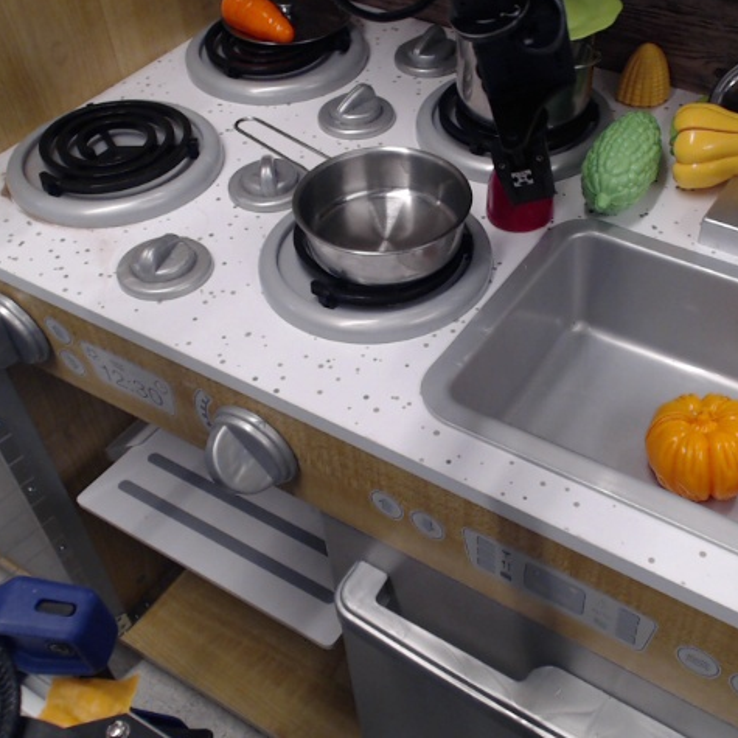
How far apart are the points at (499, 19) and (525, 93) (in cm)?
4.6
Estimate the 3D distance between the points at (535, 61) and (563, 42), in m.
0.02
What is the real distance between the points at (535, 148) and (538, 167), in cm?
1.4
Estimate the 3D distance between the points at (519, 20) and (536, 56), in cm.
2.3
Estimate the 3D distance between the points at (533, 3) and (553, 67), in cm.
3.3
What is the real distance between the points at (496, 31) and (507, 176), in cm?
7.9
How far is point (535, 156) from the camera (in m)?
0.49
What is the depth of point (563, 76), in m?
0.48
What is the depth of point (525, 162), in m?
0.49
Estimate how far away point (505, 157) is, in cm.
49.4
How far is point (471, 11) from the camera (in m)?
0.46
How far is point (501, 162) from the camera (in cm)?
49.6
